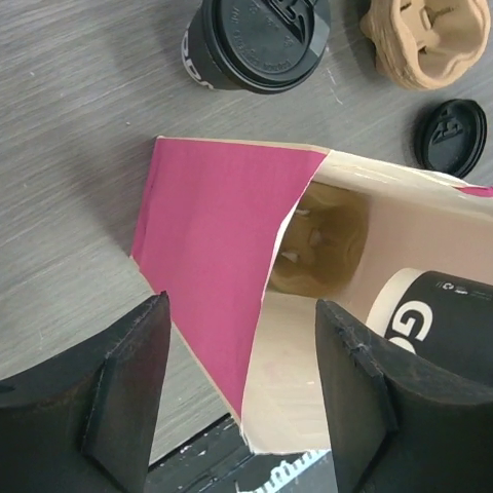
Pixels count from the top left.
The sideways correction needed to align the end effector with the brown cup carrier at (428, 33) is 7.2 in right.
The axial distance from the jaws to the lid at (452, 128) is 13.3 in.
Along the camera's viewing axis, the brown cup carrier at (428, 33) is 17.2 in out.
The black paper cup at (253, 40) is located 8.0 in from the end effector's fingertips.
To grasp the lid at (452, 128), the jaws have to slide right.
